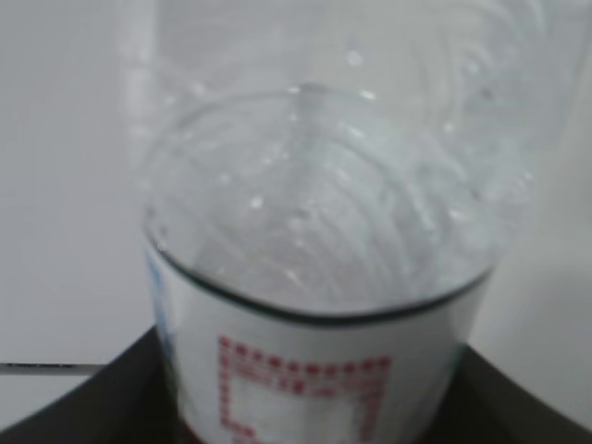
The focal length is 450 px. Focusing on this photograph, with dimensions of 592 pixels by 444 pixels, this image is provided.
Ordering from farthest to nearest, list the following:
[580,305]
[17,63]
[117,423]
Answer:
[17,63] > [580,305] > [117,423]

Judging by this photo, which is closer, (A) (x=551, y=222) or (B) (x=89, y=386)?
(B) (x=89, y=386)

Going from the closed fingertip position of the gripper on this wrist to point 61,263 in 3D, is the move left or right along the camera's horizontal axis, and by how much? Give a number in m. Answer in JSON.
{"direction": "left", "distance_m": 0.160}

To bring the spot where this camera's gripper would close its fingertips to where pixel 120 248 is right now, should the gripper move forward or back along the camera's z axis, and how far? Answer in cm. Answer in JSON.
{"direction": "forward", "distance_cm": 19.8}

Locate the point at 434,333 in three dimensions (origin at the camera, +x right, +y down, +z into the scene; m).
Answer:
(0.031, 0.028, 0.102)

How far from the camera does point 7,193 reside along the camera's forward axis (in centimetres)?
29.8

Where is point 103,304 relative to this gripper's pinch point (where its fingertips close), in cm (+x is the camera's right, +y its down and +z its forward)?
(-13.5, 3.2, 19.6)

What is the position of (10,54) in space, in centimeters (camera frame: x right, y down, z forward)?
(-18.5, -9.9, 29.8)

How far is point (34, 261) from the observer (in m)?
0.303

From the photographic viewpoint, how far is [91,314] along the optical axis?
31.3 cm

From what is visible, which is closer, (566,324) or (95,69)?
(566,324)

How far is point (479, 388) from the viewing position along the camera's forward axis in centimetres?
8.1

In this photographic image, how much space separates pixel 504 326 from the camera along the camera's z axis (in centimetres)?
26.4

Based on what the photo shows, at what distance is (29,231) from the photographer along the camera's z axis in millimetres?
302

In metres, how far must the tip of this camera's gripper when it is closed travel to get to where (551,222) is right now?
0.181

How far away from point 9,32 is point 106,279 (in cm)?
17.3

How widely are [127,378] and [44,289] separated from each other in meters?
0.262

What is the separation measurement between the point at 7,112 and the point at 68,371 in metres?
0.177

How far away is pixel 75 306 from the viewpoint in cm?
31.0

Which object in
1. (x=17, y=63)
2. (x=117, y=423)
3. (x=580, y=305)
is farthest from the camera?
(x=17, y=63)

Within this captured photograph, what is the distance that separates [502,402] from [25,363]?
0.318 m

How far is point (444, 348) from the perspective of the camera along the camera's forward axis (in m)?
0.095

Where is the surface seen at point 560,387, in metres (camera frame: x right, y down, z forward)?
(0.131, 0.089, 0.227)

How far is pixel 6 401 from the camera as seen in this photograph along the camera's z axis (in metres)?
0.294

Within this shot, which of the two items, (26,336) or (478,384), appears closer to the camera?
(478,384)

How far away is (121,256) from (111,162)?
6.6 centimetres

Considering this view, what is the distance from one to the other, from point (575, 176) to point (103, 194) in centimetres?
28.6
